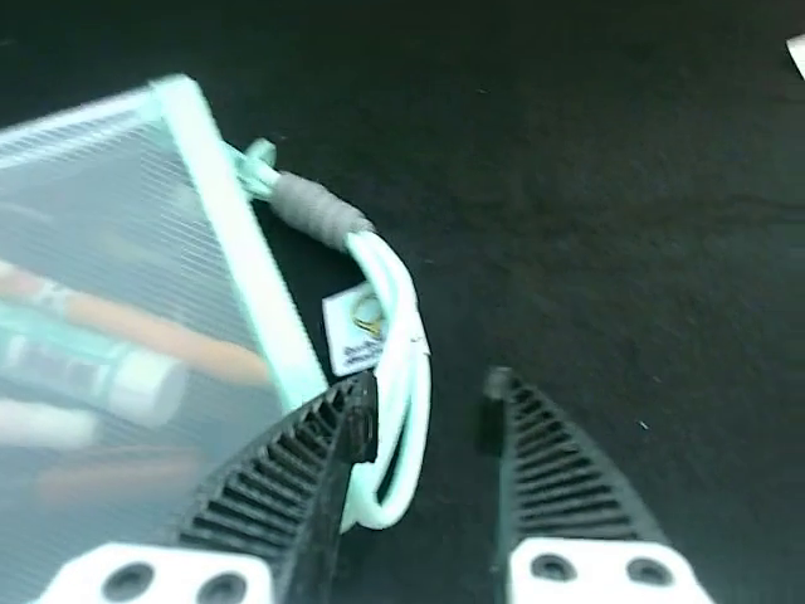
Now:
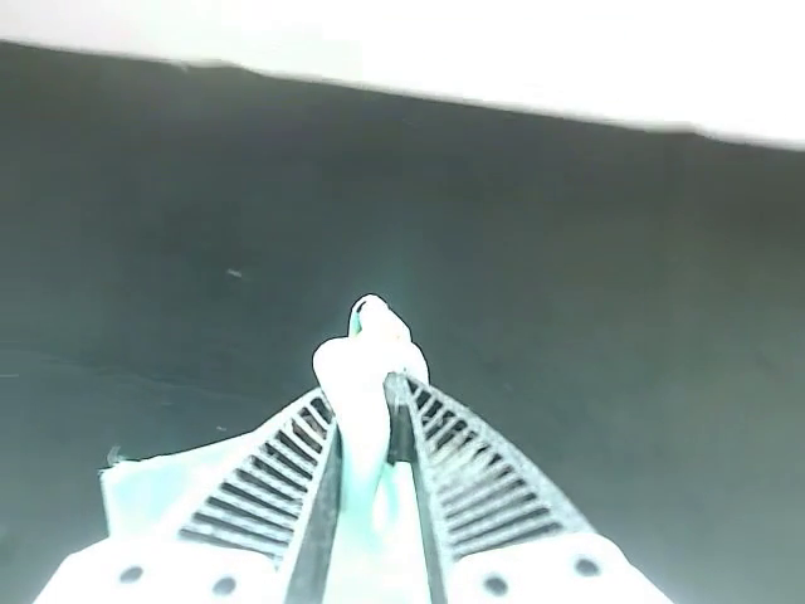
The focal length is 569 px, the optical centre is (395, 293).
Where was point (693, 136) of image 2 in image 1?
out of view
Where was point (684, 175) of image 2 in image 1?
out of view
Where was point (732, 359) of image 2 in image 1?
[592, 58]
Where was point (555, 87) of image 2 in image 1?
out of view
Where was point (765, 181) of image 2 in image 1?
out of view
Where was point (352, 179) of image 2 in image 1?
out of view
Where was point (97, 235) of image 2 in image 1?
out of view
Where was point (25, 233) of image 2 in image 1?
out of view
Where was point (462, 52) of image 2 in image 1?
out of view
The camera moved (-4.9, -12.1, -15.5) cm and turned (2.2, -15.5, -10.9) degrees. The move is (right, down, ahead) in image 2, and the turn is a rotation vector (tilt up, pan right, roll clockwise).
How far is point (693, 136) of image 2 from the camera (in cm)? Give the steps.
Same point in image 1: out of view, so can't triangulate
Depth ≈ 50.2 cm
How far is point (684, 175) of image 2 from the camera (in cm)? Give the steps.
Same point in image 1: out of view, so can't triangulate
Depth ≈ 47.9 cm
